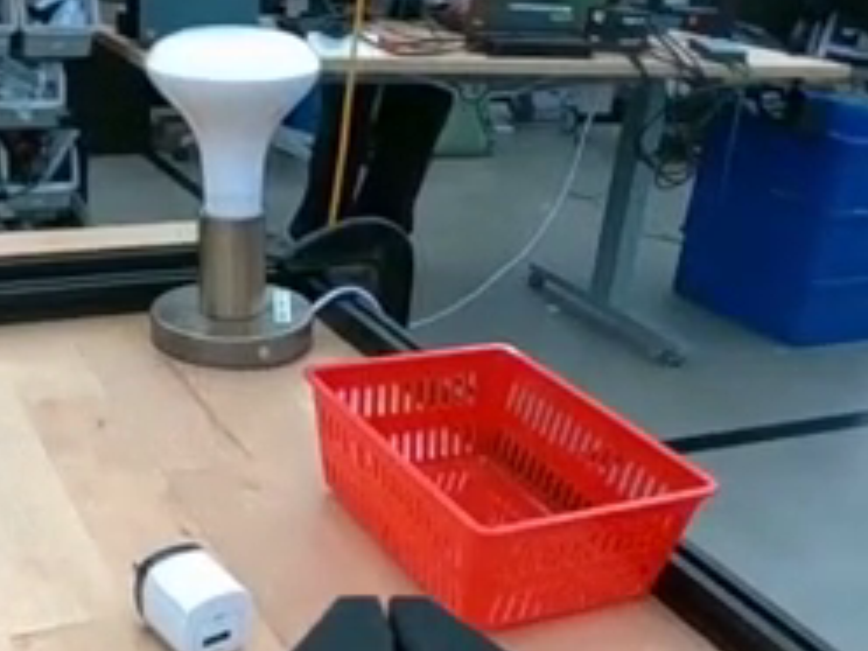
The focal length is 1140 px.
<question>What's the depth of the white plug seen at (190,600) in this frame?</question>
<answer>Depth: 39.8 centimeters.</answer>
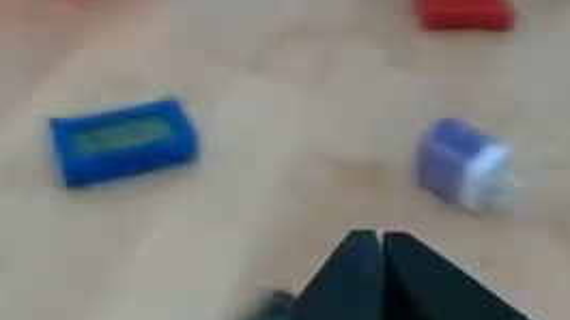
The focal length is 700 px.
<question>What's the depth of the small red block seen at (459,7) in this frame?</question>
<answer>Depth: 45.4 centimeters.</answer>
